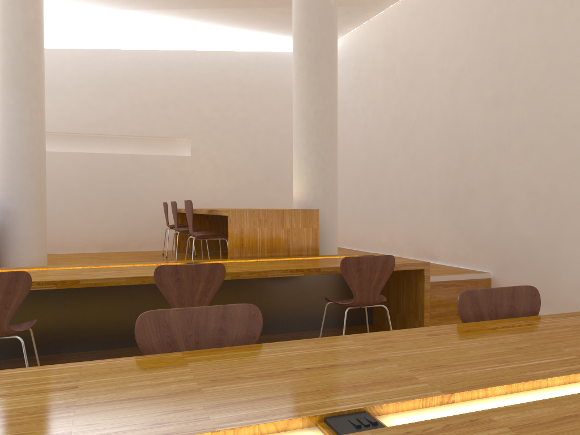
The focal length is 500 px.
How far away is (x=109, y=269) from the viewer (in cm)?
323

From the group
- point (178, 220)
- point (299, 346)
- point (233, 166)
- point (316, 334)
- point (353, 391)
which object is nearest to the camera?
point (353, 391)

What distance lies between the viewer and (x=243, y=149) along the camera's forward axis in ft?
25.2

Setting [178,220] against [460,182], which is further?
[178,220]

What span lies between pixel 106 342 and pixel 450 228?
3.56m

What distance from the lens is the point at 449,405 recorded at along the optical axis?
106 cm

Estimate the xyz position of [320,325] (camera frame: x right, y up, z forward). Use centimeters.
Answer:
(25, -88, 411)

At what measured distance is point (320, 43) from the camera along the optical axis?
4585 mm

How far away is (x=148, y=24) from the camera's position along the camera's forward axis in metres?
7.17

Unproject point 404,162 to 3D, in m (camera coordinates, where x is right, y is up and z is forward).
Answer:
(1.39, 0.67, 6.12)

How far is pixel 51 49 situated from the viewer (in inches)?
265

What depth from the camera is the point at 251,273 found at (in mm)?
3144

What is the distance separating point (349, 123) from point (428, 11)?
217 centimetres

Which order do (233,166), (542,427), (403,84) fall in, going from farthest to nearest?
(233,166) > (403,84) > (542,427)

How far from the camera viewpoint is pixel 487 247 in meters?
4.80

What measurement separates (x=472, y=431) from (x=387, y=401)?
184mm

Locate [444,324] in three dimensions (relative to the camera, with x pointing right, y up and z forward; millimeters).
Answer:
(1319, -909, 4276)

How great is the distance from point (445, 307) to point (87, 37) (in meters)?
5.90

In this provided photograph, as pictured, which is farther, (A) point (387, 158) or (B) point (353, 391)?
(A) point (387, 158)

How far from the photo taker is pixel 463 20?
16.7 feet

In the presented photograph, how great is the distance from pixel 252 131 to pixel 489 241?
413 centimetres

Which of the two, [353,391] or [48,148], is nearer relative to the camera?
[353,391]

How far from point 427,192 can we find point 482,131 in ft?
3.43
